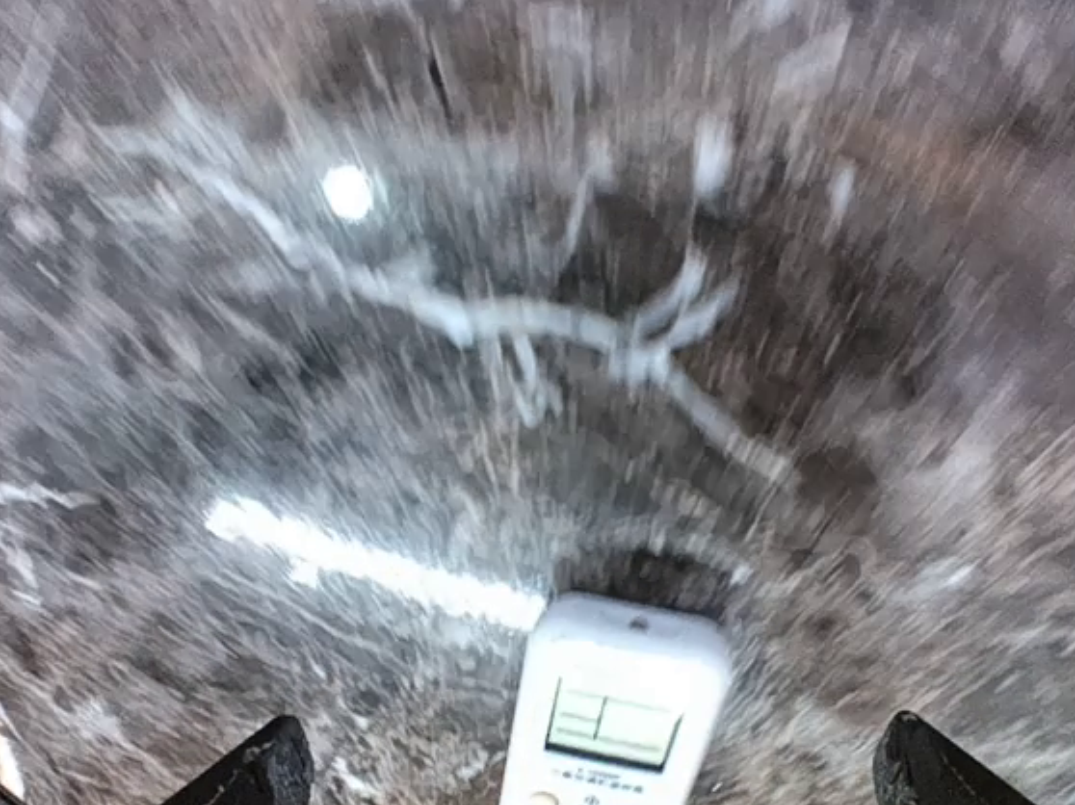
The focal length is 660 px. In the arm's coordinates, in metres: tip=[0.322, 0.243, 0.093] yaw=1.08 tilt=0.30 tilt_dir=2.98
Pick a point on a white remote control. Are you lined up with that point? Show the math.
White remote control: pixel (623, 686)
Where the gripper would land: (619, 605)
Error right in the image ≈ 0.002 m
Error up in the image ≈ -0.018 m
Image right, in the arm's axes = (cos(yaw), sin(yaw)) = (cos(1.08), sin(1.08)) = (0.471, 0.882)
Image up, in the arm's axes = (-sin(yaw), cos(yaw)) = (-0.882, 0.471)
Move = error right × image right + error up × image up = 0.002 × (0.471, 0.882) + (-0.018) × (-0.882, 0.471) = (0.017, -0.007) m
Goal = tip + move = (0.322, 0.243) + (0.017, -0.007) = (0.339, 0.236) m
Distance to move = √(0.017² + (-0.007)²) = 0.018 m
Lined up (within 0.02 m)? 0.018 < 0.02, so yes
